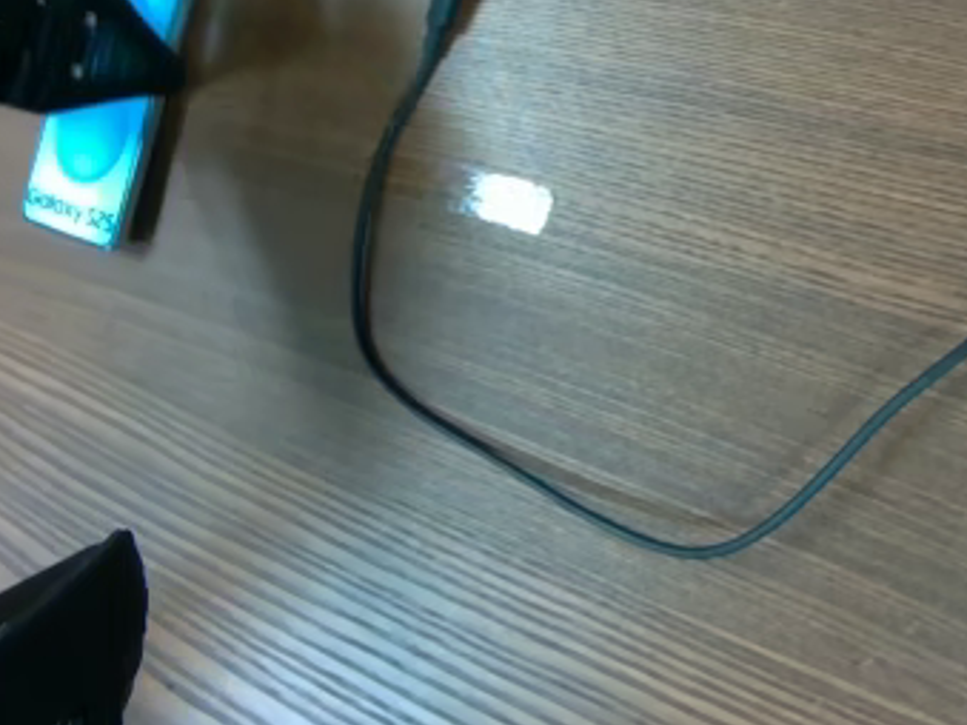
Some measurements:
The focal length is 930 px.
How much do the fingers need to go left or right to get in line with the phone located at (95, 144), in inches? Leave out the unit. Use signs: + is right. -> -8.9
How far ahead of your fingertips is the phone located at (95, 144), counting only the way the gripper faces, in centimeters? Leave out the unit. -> 32.6
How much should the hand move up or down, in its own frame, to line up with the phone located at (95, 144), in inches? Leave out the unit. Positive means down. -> 2.2
